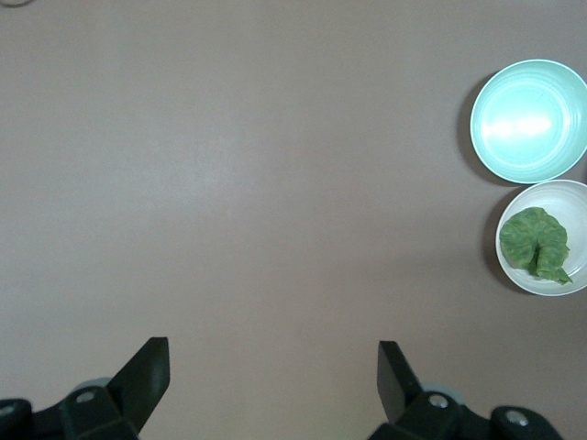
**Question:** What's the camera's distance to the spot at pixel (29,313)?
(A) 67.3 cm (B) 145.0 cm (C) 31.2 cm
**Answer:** (A)

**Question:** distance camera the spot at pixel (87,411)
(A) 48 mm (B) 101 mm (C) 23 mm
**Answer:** (B)

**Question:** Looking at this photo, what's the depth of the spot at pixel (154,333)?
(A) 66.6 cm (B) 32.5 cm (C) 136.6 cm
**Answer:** (A)

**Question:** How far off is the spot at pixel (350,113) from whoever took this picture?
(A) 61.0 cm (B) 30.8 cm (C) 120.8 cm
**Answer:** (A)

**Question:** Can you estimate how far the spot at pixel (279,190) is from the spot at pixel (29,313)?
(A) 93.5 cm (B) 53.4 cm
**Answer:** (B)

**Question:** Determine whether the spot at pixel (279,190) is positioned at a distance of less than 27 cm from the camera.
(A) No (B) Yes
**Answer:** (A)

